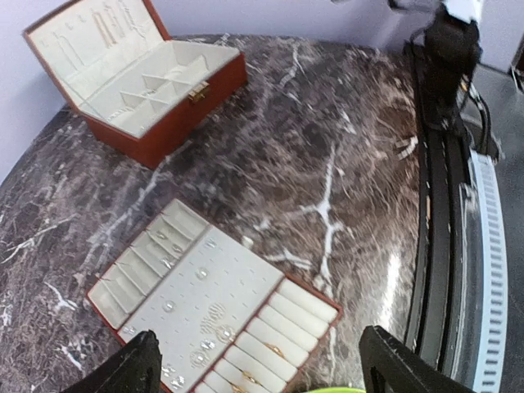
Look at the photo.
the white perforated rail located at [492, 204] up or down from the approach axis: down
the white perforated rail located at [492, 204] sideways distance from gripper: 11.9 in to the right
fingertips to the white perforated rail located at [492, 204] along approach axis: 7.3 in
